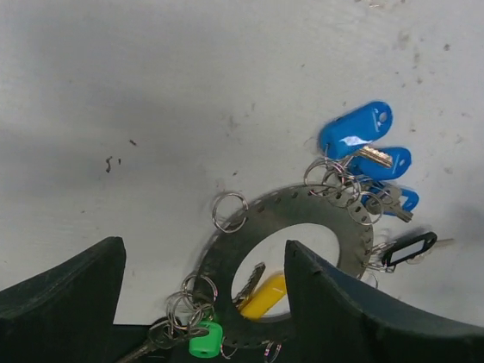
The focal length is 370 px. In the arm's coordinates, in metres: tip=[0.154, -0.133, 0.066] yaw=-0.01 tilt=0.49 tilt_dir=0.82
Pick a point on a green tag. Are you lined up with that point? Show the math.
Green tag: at (203, 348)
Going straight down, the gripper lands at: (169, 179)
Offset right in the image ≈ 0.015 m
Offset up in the image ≈ -0.134 m
Image right, in the arm's axes = (cos(yaw), sin(yaw)) = (cos(-0.01), sin(-0.01)) = (1.000, -0.010)
Image up, in the arm's axes = (-sin(yaw), cos(yaw)) = (0.010, 1.000)
Move = offset right × image right + offset up × image up = 0.015 × (1.000, -0.010) + (-0.134) × (0.010, 1.000) = (0.014, -0.134) m
Goal = tip + move = (0.154, -0.133) + (0.014, -0.134) = (0.168, -0.267) m
Length of the move = √(0.014² + (-0.134)²) = 0.135 m
Lined up (within 0.02 m)? 0.135 ≥ 0.02, so no
